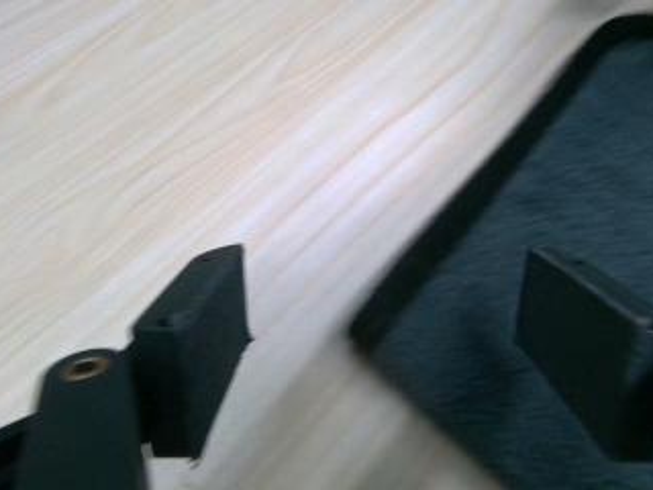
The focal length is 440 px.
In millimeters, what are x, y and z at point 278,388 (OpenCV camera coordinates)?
(-13, 40, 125)

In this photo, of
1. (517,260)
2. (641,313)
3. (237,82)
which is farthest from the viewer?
(237,82)

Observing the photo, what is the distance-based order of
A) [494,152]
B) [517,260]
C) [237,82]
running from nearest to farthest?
[517,260] → [494,152] → [237,82]

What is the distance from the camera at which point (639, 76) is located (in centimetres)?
16.8

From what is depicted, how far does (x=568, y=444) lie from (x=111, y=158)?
0.17 metres

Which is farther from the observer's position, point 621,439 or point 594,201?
point 594,201

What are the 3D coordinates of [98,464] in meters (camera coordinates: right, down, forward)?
(-0.025, 0.024, 0.050)

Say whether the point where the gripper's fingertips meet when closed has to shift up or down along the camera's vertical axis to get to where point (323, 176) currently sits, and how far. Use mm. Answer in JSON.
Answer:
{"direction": "up", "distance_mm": 32}

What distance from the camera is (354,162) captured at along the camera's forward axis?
0.16 m

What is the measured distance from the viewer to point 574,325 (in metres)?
0.08

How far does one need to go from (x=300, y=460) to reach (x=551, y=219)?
107 mm

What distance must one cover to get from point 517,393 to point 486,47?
14.8cm

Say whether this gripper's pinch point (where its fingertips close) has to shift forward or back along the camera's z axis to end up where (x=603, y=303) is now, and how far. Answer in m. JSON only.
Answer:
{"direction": "back", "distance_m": 0.043}

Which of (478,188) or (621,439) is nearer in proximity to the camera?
(621,439)

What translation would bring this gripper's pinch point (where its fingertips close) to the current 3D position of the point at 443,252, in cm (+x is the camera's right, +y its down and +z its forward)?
(2.3, -0.5, 2.7)

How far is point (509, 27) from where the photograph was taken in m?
0.20

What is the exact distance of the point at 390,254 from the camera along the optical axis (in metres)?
0.14

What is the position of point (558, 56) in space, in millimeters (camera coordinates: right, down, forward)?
(99, -81, 185)

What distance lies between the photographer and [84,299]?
0.470 ft

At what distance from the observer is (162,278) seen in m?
0.14

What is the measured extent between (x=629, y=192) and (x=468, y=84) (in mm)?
74

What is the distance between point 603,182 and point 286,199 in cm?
11.0

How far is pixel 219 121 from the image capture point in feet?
0.58

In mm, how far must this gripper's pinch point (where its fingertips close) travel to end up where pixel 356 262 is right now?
30

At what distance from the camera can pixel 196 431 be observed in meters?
0.07

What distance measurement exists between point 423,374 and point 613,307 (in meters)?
0.06
